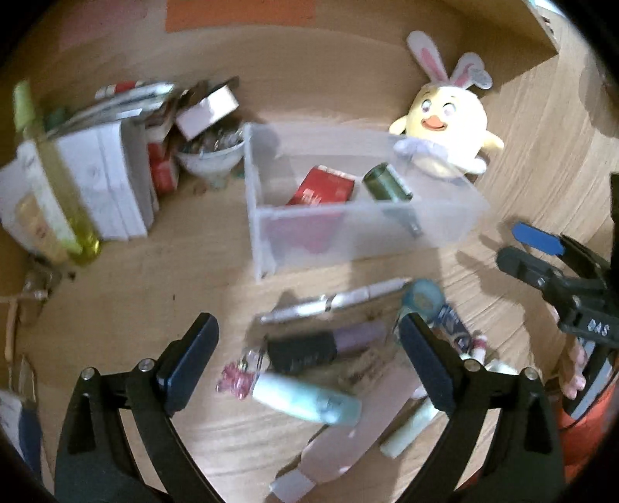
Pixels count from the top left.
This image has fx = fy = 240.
As the crow flies, the surface at (117, 231) to the surface at (266, 116) is two hundred sixty-eight millimetres.
Judging by eye, the surface at (266, 116) is three hundred twenty-three millimetres from the camera.
The surface at (436, 429) and the surface at (117, 231) differ in depth, and the closer of them is the surface at (436, 429).
The real-world distance between the surface at (425, 224) and the surface at (436, 429) is approximately one hundred eighty-six millimetres.
For the surface at (425, 224) versus the surface at (437, 382), the deeper object is the surface at (425, 224).
The vector from the surface at (437, 382) to the surface at (290, 446) has a length of one hundred sixteen millimetres.
In this photo, of the surface at (290, 446) and the surface at (351, 60), the more distant one is the surface at (351, 60).
